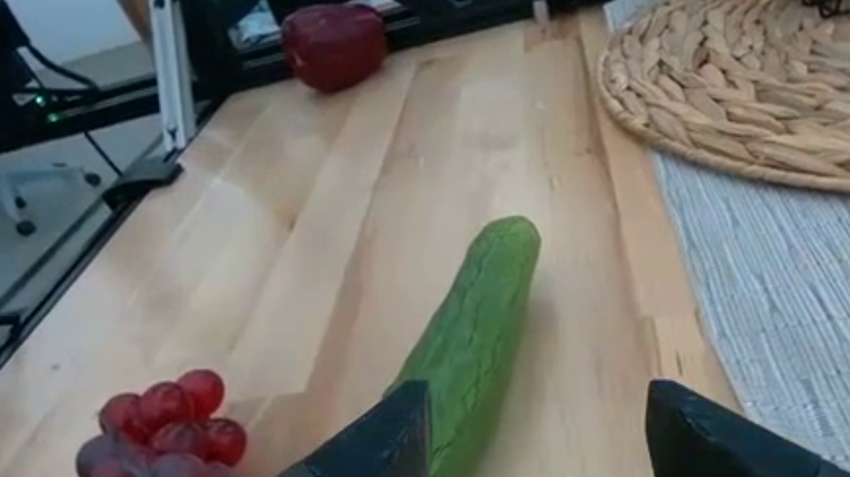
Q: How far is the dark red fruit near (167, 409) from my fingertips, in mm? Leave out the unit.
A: 161
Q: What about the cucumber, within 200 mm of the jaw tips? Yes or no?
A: Yes
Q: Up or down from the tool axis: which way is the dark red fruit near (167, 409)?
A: down
